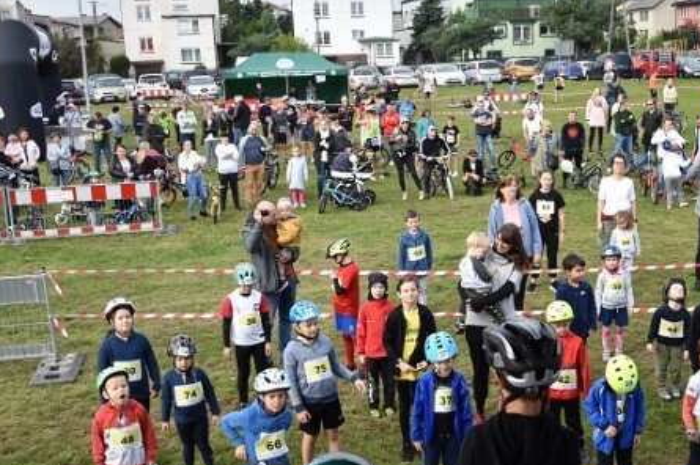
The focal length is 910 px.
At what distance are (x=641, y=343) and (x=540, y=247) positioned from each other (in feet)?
5.59

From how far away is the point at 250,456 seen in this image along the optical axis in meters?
6.59

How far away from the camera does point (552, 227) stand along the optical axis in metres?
12.7

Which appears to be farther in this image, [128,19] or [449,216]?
[128,19]

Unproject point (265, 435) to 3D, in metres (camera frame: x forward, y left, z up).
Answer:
(6.57, 0.61, -1.47)

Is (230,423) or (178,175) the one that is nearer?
(230,423)

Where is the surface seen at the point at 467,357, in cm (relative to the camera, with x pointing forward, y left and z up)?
(1081, -142, -150)

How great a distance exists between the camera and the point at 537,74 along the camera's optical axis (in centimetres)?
4577

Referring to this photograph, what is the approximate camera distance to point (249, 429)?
6.58m

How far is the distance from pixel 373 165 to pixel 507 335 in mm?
20722

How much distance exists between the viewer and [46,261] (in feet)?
56.2

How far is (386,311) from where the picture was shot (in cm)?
879

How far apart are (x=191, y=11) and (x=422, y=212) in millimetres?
63994

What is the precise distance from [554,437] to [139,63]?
78.9 m

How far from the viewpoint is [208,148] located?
2690cm

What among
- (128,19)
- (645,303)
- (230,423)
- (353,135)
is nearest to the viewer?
(230,423)

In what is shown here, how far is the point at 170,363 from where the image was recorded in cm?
1113

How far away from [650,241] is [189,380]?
34.4 feet

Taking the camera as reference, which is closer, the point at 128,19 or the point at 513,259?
the point at 513,259

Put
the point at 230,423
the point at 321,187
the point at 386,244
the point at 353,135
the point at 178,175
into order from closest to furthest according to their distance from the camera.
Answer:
the point at 230,423 → the point at 386,244 → the point at 321,187 → the point at 178,175 → the point at 353,135

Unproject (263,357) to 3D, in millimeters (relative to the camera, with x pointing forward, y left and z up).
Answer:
(9466, 886, -1293)

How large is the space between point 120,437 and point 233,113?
2108 centimetres

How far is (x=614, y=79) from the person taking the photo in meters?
26.5
